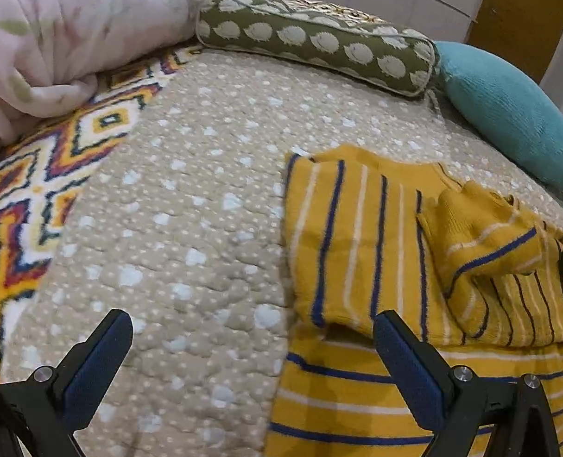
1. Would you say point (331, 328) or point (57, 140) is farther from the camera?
Point (57, 140)
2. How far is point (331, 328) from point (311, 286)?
Approx. 1.2 inches
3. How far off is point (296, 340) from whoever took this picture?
Approx. 6.4 inches
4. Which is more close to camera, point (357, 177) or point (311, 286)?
Point (311, 286)
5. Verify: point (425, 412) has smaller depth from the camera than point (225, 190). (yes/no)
Yes
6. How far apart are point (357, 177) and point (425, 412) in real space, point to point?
Approx. 7.5 inches
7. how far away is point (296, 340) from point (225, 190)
Approx. 5.3 inches
